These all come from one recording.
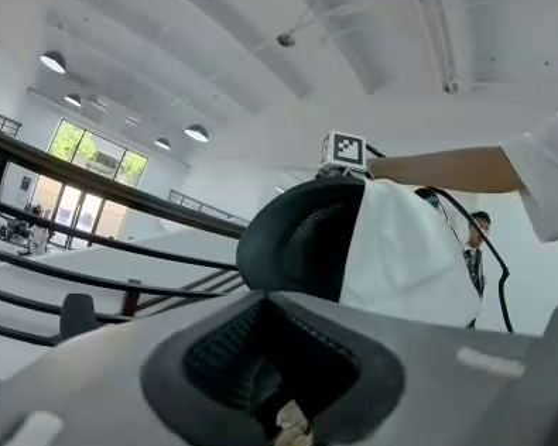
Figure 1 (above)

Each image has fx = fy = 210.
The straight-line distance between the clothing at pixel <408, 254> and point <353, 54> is 121 inches.
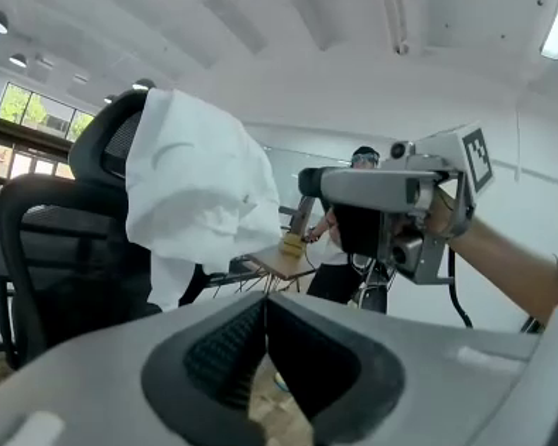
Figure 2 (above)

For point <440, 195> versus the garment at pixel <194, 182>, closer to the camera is point <440, 195>.
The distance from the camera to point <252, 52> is 116 inches.
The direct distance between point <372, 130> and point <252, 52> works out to 100 inches.
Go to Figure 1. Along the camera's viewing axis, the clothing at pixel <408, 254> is 8 inches out.
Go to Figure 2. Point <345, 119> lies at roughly 93 inches from the camera.
